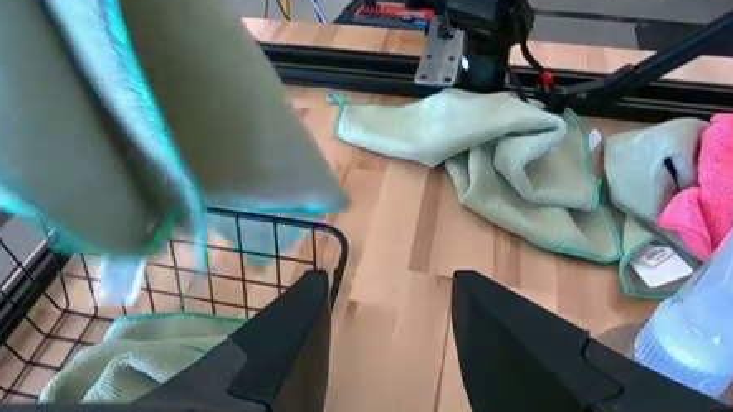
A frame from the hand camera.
i need the depth for pixel (0, 351)
A rough figure will do.
Approx. 429mm
Distance of pixel (589, 199) from camera < 200mm?
Nope
Which is closer: pixel (52, 335), pixel (667, 141)?
Pixel (52, 335)
the depth at pixel (674, 280)? A rough figure will do.
Approx. 444mm
What's the distance to pixel (657, 356) from the camera position? A rough figure will do.
Approx. 204mm
Can you tell how far pixel (22, 290) is from the camera? A rough figure will do.
Approx. 462mm
Could you work out the distance between pixel (0, 351) and pixel (52, 335)? A rough figure will do.
Approx. 39mm
